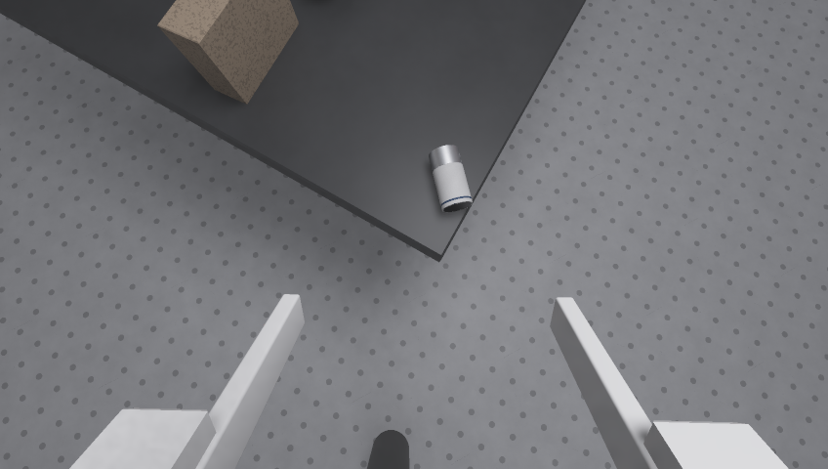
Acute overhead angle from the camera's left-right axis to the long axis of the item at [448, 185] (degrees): 78
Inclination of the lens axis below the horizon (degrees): 78
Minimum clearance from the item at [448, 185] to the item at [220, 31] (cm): 17
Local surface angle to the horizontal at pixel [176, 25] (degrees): 1
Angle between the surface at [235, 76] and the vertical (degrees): 0
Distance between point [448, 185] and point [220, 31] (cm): 20
